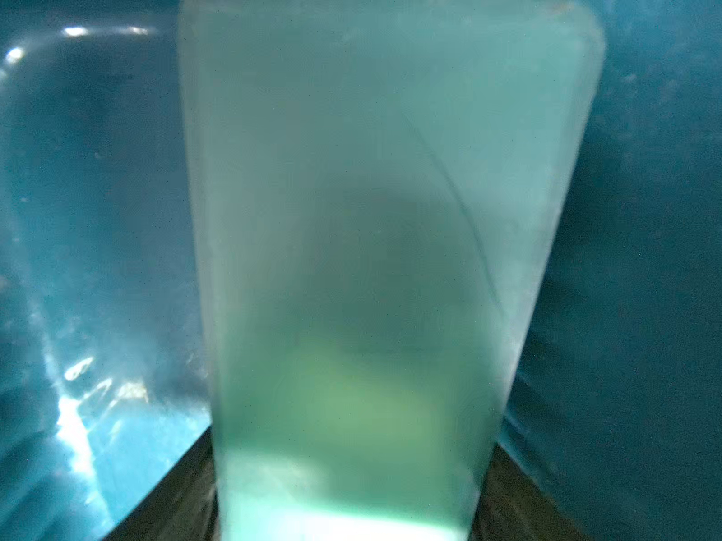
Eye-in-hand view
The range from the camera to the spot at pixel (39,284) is 72 millimetres.
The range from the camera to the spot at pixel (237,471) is 64 millimetres.
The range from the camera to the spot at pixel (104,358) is 83 millimetres.
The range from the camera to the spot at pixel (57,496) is 92 millimetres.
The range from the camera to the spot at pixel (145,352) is 85 millimetres.
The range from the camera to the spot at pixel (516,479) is 62 millimetres.
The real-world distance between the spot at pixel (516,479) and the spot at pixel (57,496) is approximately 133 millimetres.
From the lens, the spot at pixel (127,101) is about 65 millimetres away.
